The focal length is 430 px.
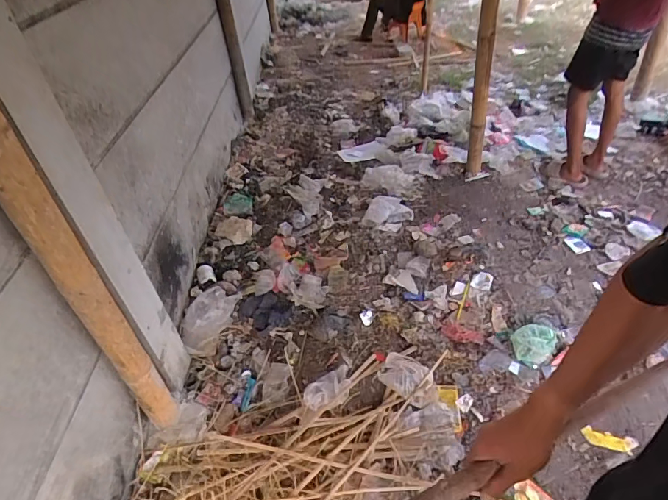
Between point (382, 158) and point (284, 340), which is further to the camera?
point (382, 158)

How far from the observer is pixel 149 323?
1.391 m

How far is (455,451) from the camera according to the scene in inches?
53.66

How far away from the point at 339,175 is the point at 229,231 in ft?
2.509

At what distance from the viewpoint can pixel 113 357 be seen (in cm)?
123.7

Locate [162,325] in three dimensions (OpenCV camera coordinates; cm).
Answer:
(-59.1, 26.0, 146.4)

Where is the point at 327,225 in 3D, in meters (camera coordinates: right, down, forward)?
(-0.032, -0.127, 2.183)

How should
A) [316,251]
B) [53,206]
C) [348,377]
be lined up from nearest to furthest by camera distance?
[53,206], [348,377], [316,251]

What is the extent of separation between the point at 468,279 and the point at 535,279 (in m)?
0.279

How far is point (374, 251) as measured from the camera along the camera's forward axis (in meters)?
2.038

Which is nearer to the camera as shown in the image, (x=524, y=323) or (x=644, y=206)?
(x=524, y=323)

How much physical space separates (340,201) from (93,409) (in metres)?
1.508

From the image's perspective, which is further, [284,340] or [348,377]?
[284,340]

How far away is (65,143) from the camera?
1055mm

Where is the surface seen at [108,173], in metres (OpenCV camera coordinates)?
(-0.708, -0.241, 1.335)

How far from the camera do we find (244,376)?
1.647 m

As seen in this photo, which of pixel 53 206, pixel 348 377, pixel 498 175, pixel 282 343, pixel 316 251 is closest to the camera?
pixel 53 206

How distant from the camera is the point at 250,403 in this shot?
5.179 feet

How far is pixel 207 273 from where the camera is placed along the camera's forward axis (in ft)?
6.482

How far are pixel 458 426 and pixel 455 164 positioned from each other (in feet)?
5.273

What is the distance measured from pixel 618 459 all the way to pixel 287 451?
101.3 cm

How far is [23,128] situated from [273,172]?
1.677 metres

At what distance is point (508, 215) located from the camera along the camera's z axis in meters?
2.166
